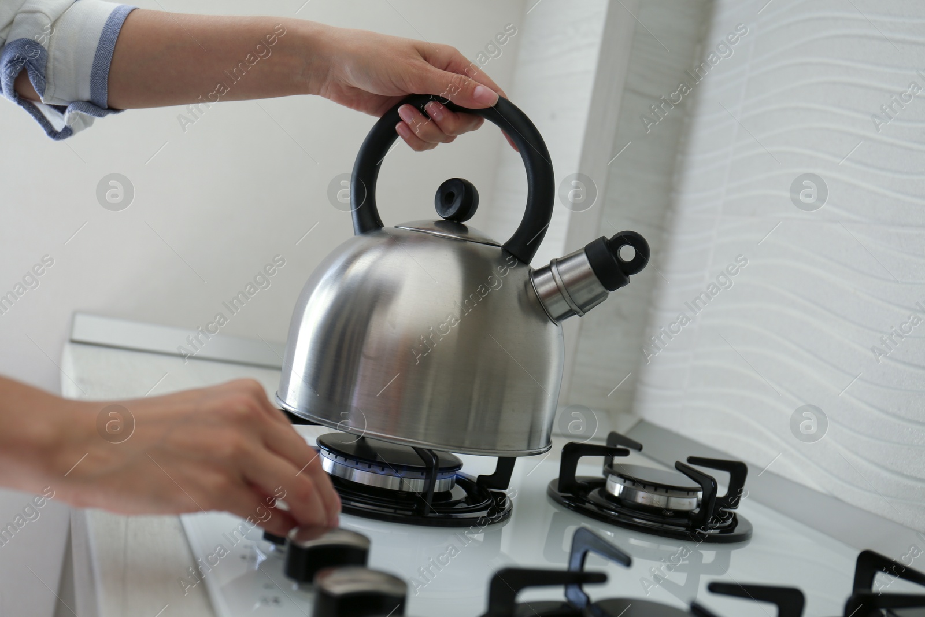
Please report the distance between the lens and the stainless steel kettle at <446, 314>. A rough figure will do.
Answer:
65 cm
Can you tell me which is farther away, the surface at <877, 314> or the kettle lid at <450, 231>?
Answer:
the surface at <877, 314>
Please tell me whether the black burner cap at <383, 453> or the surface at <760, 488> is farther from the camera.
Answer:
the surface at <760, 488>
I'd like the distance from the camera to the black spout cap at <613, 261>. A rough figure will do.
Answer:
66 cm
I'd like to know the distance between the stainless steel kettle at <446, 314> and the kettle lid at <450, 231>. A rough figure will do.
Answer:
9 cm
